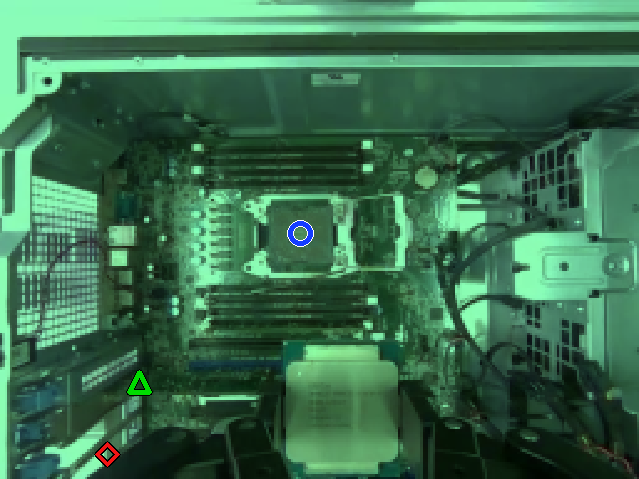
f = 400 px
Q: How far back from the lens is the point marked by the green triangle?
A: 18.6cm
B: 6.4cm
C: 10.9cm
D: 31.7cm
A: D
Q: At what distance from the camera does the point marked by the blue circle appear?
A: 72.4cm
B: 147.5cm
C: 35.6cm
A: C
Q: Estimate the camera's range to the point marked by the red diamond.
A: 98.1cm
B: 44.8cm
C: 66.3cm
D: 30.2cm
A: D
